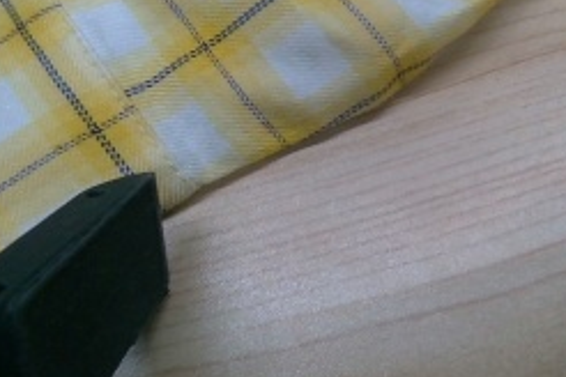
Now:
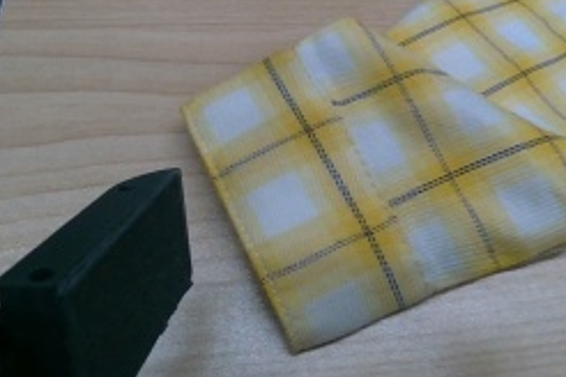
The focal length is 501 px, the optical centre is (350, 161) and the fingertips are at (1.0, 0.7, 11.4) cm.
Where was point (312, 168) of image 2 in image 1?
[26, 69]
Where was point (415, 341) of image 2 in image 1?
[181, 247]
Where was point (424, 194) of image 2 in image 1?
[173, 74]
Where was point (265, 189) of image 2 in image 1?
out of view
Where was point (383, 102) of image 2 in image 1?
out of view
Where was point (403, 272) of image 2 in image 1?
[149, 169]
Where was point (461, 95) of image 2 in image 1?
out of view
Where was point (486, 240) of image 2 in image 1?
[257, 113]
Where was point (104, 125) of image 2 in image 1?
out of view
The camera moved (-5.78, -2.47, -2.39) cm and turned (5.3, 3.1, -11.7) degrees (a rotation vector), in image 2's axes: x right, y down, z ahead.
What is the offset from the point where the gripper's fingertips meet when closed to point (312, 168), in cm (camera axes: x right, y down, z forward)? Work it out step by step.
In image 1: (26, 69)
Lens distortion: small
Without the rotation = (26, 69) rotated by (-5.3, -3.1, 11.7) degrees = (14, 46)
Shift in x = 14 − 312 = -298 px
Pixels from centre = 14 − 350 = -336 px
Depth = (focal length × move right − pixels from centre × move ahead) / shift = (501 × (-5.78) − (-336) × (-2.39)) / (-298) = (-2895.78 − 803.04) / (-298) = -3698.82 / (-298) = 12.4 cm
Right of the camera = (x − centre x) × depth / focal length = (312 − 350) × 12.4 / 501 = -0.9 cm
Down from the camera = (y − centre y) × depth / focal length = (168 − 161) × 12.4 / 501 = 0.2 cm
Offset = (right, down, depth) − fingertips = (-0.9, 0.2, 12.4) − (1.0, 0.7, 11.4) = (-1.9, -0.5, 1.0) cm
Would the fingertips close on that exact spot? maybe
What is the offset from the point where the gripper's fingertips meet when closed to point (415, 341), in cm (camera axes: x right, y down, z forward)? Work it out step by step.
In image 1: (181, 247)
Lens distortion: small
Without the rotation = (181, 247) rotated by (-5.3, -3.1, 11.7) degrees = (128, 257)
Shift in x = 128 − 415 = -287 px
Pixels from centre = 128 − 350 = -222 px
Depth = (focal length × move right − pixels from centre × move ahead) / shift = (501 × (-5.78) − (-222) × (-2.39)) / (-287) = (-2895.78 − 530.58) / (-287) = -3426.36 / (-287) = 11.9 cm
Right of the camera = (x − centre x) × depth / focal length = (415 − 350) × 11.9 / 501 = 1.5 cm
Down from the camera = (y − centre y) × depth / focal length = (341 − 161) × 11.9 / 501 = 4.3 cm
Offset = (right, down, depth) − fingertips = (1.5, 4.3, 11.9) − (1.0, 0.7, 11.4) = (0.5, 3.6, 0.5) cm
Would the fingertips close on that exact spot? no
